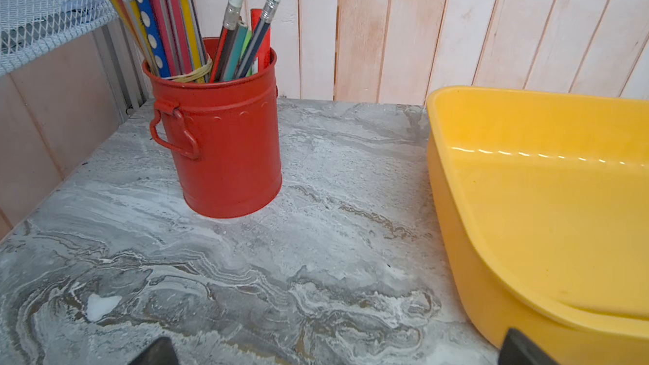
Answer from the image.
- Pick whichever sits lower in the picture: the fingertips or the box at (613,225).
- The fingertips are lower in the picture.
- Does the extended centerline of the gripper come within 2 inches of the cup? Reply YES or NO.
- NO
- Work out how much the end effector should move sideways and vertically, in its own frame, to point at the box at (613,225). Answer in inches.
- Shift 9.5 inches right and 3.5 inches down.
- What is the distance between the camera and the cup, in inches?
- Its depth is about 9.4 inches.
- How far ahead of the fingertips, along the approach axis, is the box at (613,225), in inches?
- 6.7 inches in the pointing direction.
